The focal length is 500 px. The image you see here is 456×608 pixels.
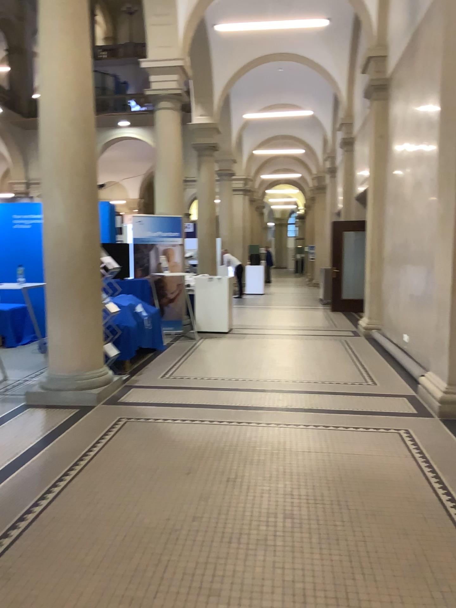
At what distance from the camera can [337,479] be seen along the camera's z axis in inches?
123

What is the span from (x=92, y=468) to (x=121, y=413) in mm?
1116

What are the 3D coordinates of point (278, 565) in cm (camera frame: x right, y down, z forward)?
(23, 123, 231)

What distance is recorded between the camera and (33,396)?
4773 millimetres

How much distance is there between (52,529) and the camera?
8.52ft

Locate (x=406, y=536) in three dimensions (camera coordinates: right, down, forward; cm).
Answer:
(89, 119, 250)

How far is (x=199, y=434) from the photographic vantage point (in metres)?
3.92

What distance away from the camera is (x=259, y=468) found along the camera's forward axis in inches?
130

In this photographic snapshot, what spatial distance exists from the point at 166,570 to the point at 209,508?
56cm

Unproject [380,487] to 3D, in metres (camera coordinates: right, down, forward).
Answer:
(0.92, 1.14, 3.03)

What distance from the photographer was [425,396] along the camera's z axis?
4.74 m

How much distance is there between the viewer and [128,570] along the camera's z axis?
7.45ft

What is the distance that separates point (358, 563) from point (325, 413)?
213 centimetres

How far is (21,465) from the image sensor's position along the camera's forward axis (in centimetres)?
337

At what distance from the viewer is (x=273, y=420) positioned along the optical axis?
13.9ft
